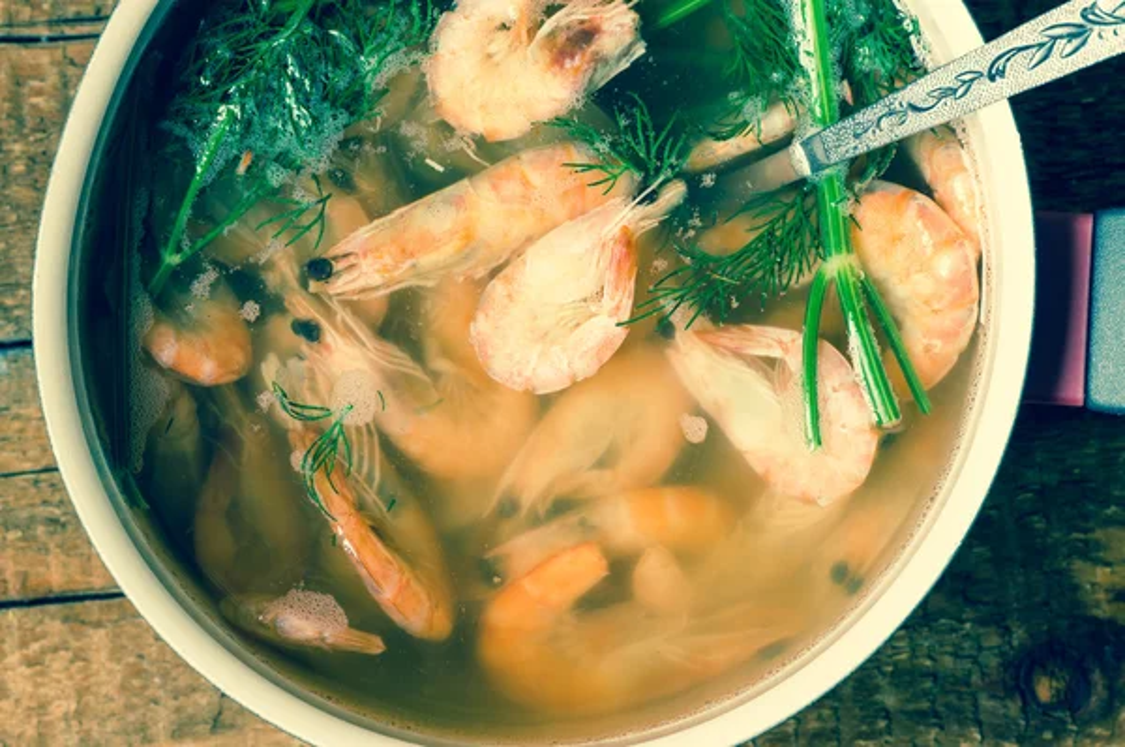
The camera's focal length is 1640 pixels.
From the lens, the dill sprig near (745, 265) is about 34.5 cm away.
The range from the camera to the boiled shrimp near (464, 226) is 34.3 cm.
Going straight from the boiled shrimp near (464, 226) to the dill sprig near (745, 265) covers 6.0 cm.
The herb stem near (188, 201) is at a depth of 32.9 cm.
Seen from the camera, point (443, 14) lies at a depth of 33.6 cm.
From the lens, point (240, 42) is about 32.6 cm away.
